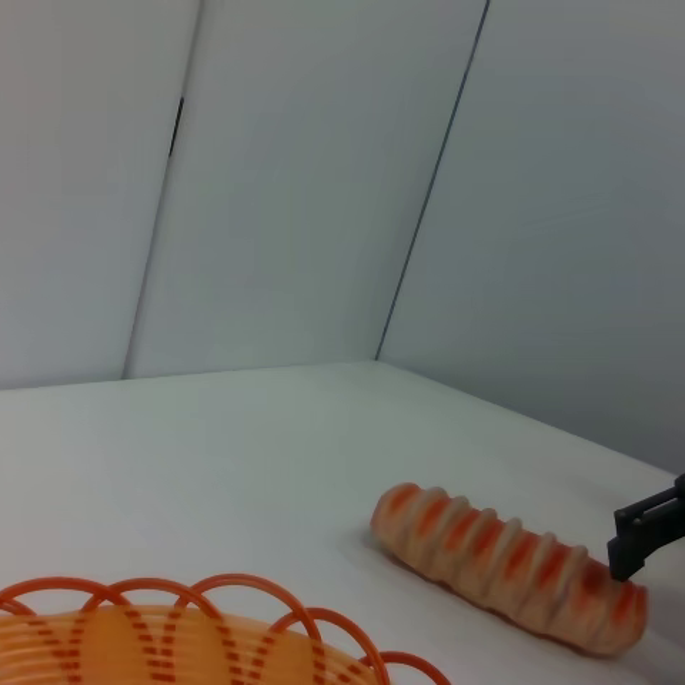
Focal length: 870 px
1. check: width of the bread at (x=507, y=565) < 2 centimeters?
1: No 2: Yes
1
